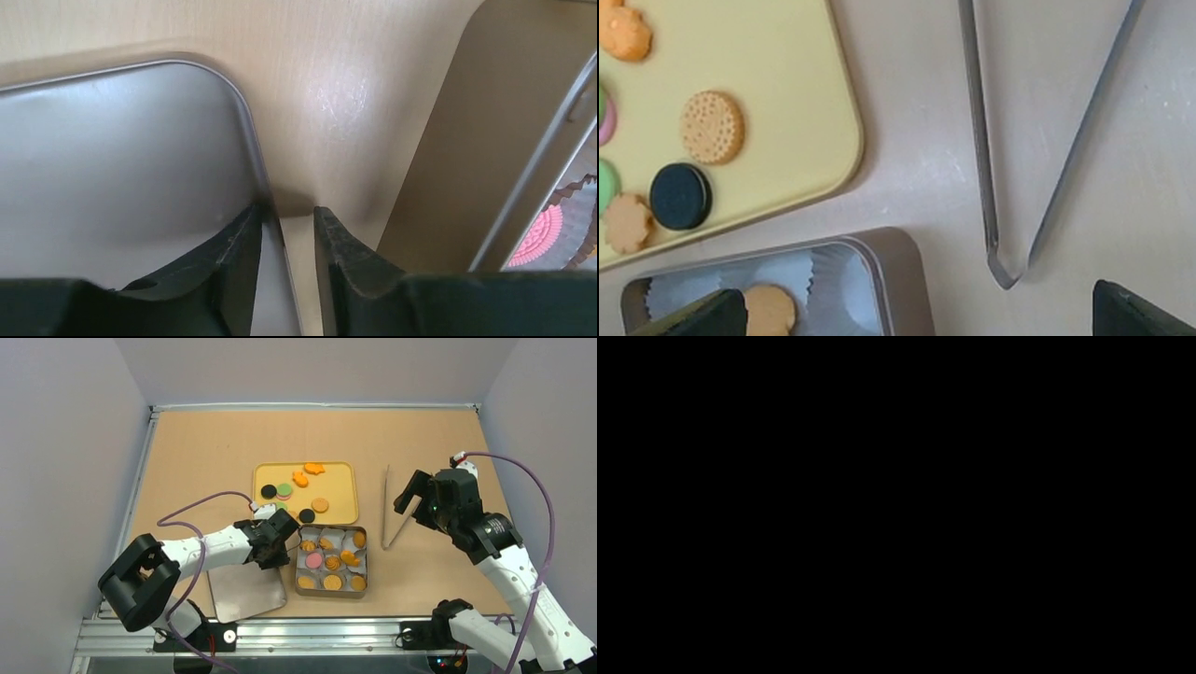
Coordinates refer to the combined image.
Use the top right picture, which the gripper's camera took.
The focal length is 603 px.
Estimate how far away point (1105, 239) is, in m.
0.319
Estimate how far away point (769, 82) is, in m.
0.385
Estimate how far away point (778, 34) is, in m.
0.380
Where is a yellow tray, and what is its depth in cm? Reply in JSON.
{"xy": [766, 34], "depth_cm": 38.3}
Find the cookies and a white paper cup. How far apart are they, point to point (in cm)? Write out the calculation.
Cookies: pixel (712, 125), depth ≈ 39.0 cm
White paper cup: pixel (845, 287), depth ≈ 35.4 cm
Difference in the image plane ≈ 13.8 cm
Depth difference = 39.0 − 35.4 = 3.6 cm
Straight-line distance = √(difference in the image plane² + depth difference²) = √(13.8² + 3.6²) = 14.3 cm
